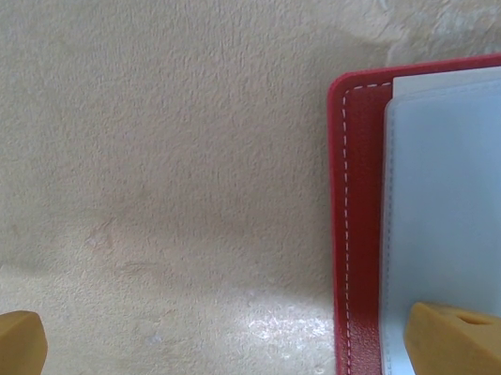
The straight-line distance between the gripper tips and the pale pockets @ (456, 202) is 0.06 metres.
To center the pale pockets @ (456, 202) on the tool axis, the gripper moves 0.06 metres right and 0.03 metres up.
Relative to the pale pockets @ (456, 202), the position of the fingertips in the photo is lower.
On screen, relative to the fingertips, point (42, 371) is lower.
